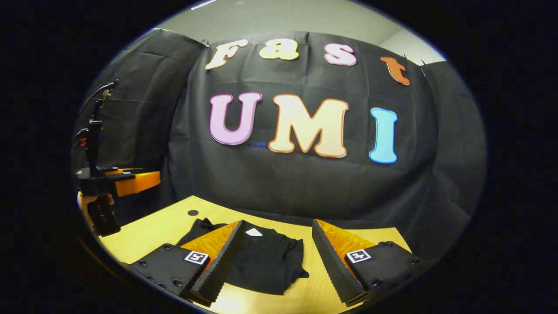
1. Where in the image can you see the black garment? (Use "None" if it's out of view.)
(266, 261)
2. What is the depth value of the point at (341, 196)? A rough figure will do.
61 cm.
3. What's the distance to the point at (329, 101) from the camera position? A rough figure will do.
56 cm.
